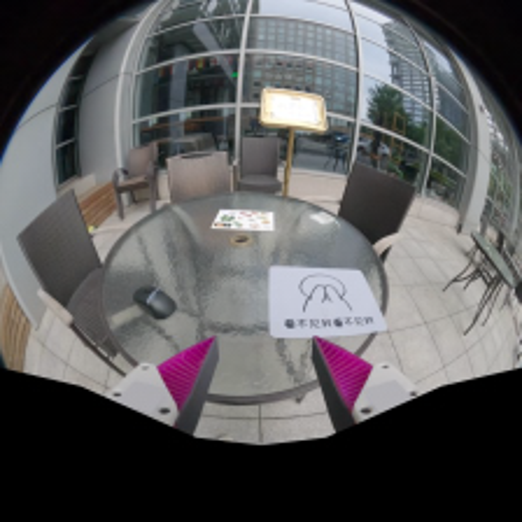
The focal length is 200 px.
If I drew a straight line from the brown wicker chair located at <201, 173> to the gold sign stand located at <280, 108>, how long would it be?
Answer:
~76.9 cm
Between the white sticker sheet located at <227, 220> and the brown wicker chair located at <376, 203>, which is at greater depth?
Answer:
Looks like the brown wicker chair.
